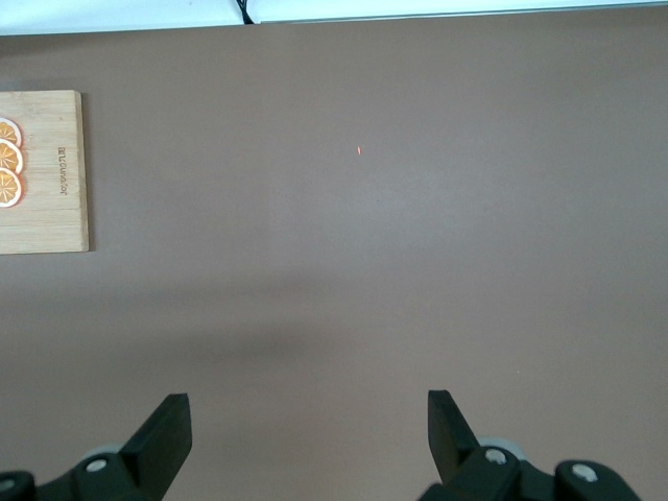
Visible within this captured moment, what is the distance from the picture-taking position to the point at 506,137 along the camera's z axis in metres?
0.594

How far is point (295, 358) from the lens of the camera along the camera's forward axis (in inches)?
23.88

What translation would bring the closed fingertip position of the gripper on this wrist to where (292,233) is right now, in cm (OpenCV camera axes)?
(-5.4, -8.8, 43.8)

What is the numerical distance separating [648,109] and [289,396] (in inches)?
26.89

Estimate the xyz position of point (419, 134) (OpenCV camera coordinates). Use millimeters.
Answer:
(122, -174, 595)

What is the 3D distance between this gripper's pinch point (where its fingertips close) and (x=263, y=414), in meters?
0.494

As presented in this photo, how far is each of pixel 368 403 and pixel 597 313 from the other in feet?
1.210

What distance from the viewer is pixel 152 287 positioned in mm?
606

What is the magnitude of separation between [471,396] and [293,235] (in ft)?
1.181

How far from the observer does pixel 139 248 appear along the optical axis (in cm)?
60.4

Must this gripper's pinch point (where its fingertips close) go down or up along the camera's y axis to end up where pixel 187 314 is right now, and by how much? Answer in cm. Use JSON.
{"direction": "down", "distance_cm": 3.4}

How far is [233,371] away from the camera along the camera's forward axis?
60.8 centimetres

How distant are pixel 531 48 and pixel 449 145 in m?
0.188

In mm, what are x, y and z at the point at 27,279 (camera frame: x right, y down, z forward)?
(-468, 41, 606)

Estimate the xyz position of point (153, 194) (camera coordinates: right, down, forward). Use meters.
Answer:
(-0.273, -0.086, 0.601)

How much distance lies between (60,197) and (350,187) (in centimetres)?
42.6

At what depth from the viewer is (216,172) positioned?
60.0cm

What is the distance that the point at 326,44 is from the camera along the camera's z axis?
59.3 cm

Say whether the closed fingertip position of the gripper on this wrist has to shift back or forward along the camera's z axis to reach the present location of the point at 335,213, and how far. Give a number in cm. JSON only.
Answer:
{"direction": "forward", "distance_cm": 43.6}

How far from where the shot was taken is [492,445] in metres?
0.609

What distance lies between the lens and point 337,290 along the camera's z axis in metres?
0.603

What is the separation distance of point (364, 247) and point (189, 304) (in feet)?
0.906
